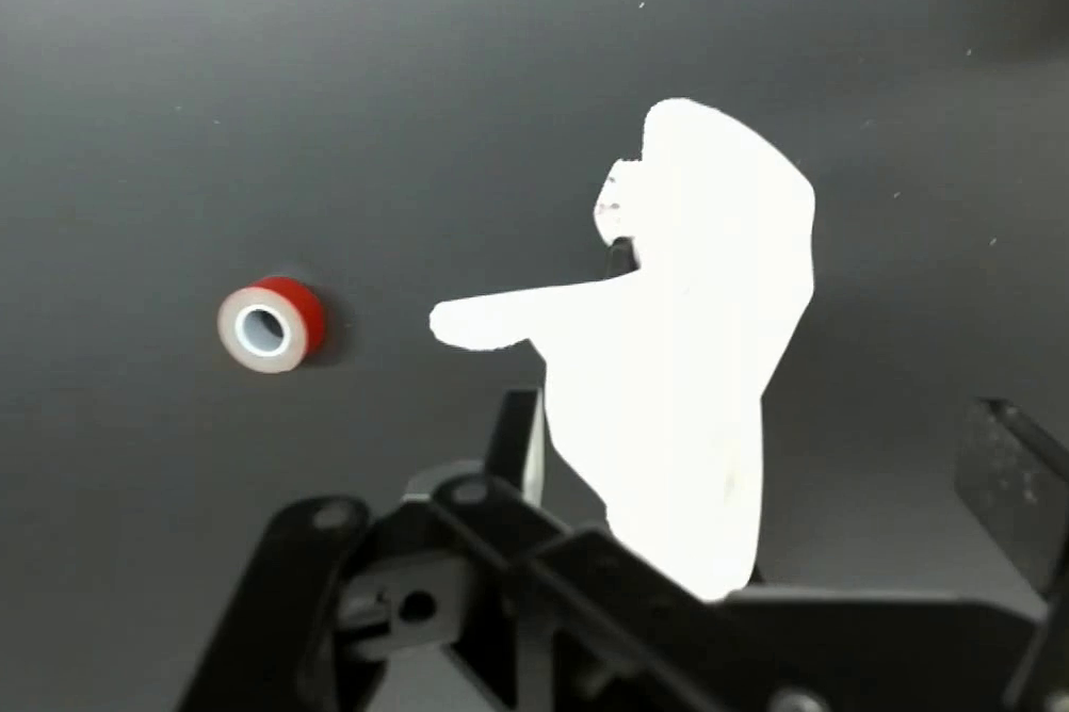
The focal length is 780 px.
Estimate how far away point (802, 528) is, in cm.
48.1
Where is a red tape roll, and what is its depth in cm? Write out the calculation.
Pixel: (270, 319)
Edge pixels: (233, 357), (309, 290)
Size in the image = sqrt((309 - 233)^2 + (357 - 290)^2) = 101 px
Physical size ≈ 5.9 cm
Depth = focal length * physical size / size in the image = 780 * 5.9 / 101 = 45.6 cm
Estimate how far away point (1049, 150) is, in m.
0.39
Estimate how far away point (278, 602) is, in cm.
9.1
